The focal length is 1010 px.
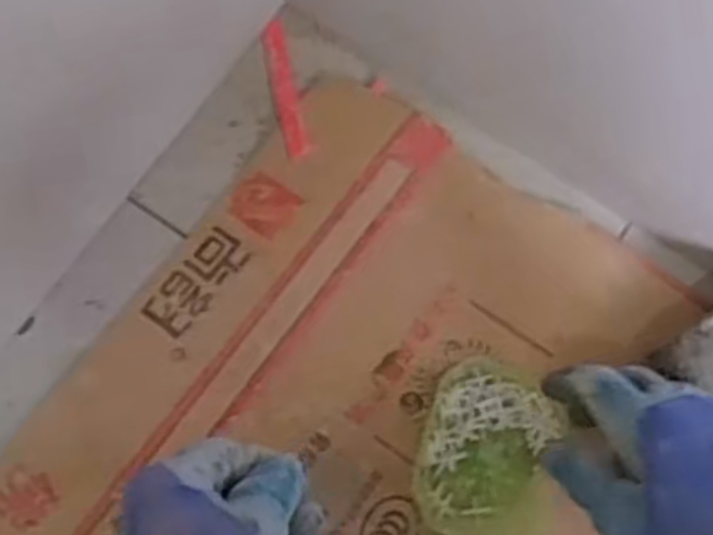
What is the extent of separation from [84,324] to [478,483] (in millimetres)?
238

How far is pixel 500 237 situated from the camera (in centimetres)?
59.5

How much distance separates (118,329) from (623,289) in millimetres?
289

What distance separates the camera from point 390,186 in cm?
60.1

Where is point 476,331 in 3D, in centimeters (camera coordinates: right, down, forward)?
(6.9, 3.7, 58.1)

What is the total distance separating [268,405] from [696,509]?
0.24 meters

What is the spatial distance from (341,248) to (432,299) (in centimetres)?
6.1

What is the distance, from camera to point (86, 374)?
0.57m

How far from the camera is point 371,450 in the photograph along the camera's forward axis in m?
0.56

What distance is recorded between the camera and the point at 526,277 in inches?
23.08

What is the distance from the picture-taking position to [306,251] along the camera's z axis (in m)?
0.59

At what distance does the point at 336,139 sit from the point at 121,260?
144mm

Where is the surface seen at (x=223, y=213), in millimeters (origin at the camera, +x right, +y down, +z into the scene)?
(-77, -32, 603)

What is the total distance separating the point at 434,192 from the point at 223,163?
0.13 meters

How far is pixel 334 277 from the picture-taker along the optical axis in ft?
1.93

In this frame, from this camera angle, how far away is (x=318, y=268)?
0.59m

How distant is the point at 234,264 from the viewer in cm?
59.3

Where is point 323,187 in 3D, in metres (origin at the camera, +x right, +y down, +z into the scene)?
(-0.019, -0.047, 0.598)
